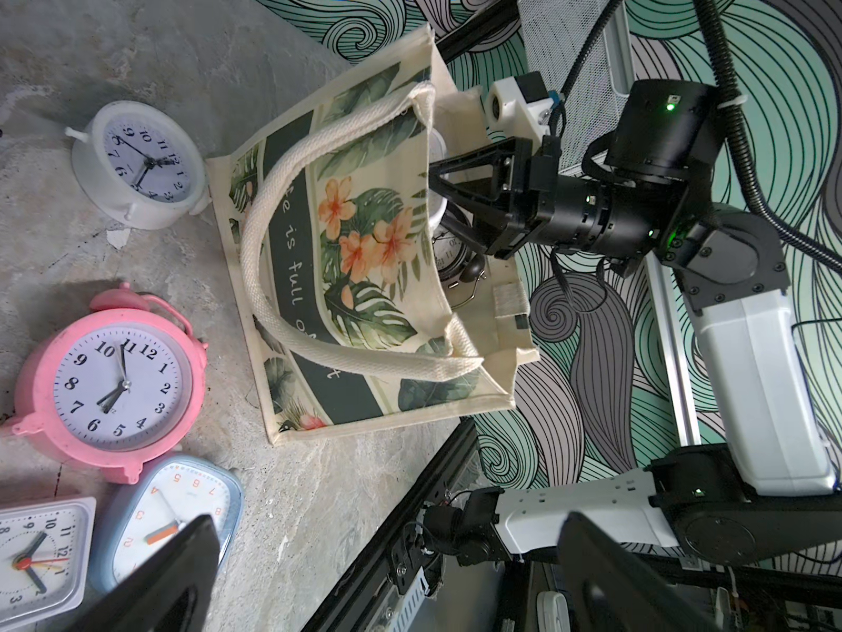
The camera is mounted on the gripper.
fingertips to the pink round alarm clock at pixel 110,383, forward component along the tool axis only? 14.8 centimetres
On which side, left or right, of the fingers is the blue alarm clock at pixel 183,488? Left
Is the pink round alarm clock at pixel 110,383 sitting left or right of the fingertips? Left
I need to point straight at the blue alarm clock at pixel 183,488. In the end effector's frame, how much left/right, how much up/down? Left: 16.4 centimetres and down: 15.0 centimetres
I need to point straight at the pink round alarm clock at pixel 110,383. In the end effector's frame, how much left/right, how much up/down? Left: 20.2 centimetres and down: 6.4 centimetres
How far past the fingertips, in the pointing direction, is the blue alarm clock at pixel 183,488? 13.5 centimetres
